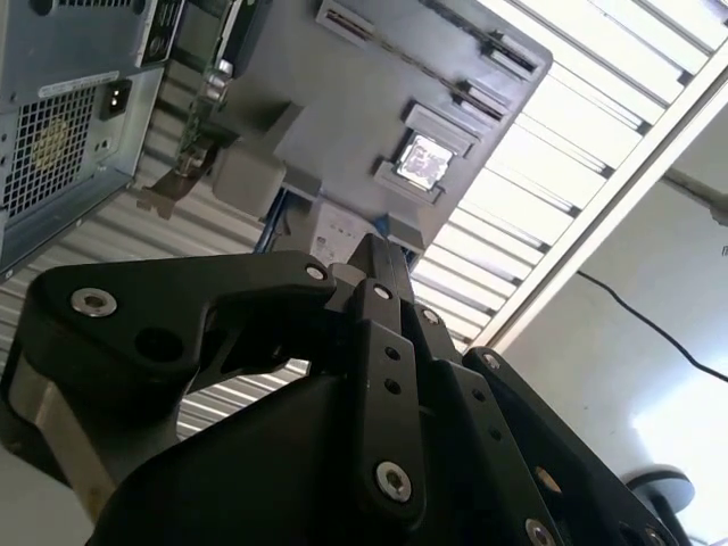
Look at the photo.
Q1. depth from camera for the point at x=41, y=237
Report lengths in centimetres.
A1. Approximately 25.9 centimeters.

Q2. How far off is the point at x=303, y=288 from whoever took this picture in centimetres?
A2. Approximately 10.3 centimeters.

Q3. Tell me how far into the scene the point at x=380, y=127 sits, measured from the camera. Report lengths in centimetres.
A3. Approximately 33.5 centimeters.

